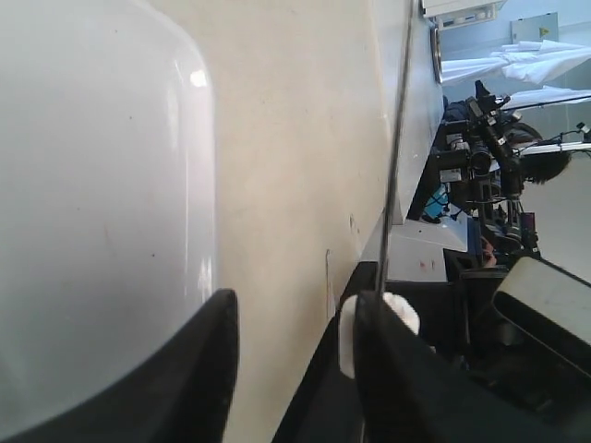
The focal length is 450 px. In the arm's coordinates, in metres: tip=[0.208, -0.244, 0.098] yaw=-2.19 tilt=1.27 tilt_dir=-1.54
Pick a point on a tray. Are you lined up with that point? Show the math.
Tray: at (93, 185)
Spot straight below the gripper: (24, 321)
Offset right in the image ≈ 0.022 m
Offset up in the image ≈ 0.054 m
Image right, in the arm's axes = (cos(yaw), sin(yaw)) = (cos(-2.19), sin(-2.19)) = (-0.580, -0.814)
Image up, in the arm's axes = (-sin(yaw), cos(yaw)) = (0.814, -0.580)
Move = offset right · image right + offset up · image up = 0.022 · (-0.580, -0.814) + 0.054 · (0.814, -0.580) = (0.031, -0.049) m
Goal = tip + move = (0.208, -0.244) + (0.031, -0.049) = (0.239, -0.293) m
Length of the move = √(0.031² + (-0.049)²) = 0.058 m
Lined up (within 0.02 m)? 0.058 ≥ 0.02, so no
